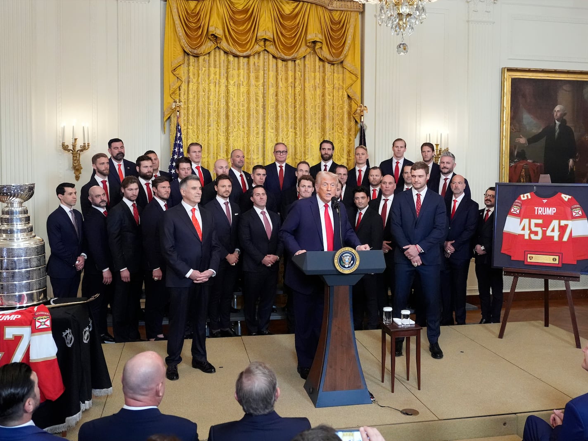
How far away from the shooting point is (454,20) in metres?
8.72

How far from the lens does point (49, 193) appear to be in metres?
7.50

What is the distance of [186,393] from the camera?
4.32 m

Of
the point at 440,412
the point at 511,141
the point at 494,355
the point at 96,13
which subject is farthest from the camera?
the point at 511,141

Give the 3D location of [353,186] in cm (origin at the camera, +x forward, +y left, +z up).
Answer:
(691, -74, 42)

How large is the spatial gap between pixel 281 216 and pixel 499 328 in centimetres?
280

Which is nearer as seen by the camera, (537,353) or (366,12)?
(537,353)

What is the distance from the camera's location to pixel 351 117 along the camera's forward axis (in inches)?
338

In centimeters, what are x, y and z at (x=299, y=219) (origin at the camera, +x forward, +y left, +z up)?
(465, -4, 1)

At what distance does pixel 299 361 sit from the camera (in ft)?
15.7

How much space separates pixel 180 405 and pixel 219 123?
16.2 ft

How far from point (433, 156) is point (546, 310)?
9.33ft

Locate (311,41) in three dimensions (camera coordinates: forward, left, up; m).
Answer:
(8.28, -0.27, 2.67)

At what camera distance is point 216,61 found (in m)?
8.07

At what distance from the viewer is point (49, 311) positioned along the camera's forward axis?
3616 millimetres

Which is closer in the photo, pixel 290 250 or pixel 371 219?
pixel 290 250

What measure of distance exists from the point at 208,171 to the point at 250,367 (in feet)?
16.6

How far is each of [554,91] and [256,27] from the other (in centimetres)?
486

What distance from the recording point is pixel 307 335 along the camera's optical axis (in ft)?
15.7

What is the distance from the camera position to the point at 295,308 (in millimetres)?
4786

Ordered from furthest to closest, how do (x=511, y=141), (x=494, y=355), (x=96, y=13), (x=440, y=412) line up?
(x=511, y=141)
(x=96, y=13)
(x=494, y=355)
(x=440, y=412)

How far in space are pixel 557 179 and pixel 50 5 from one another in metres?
8.00

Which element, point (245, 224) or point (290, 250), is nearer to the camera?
point (290, 250)
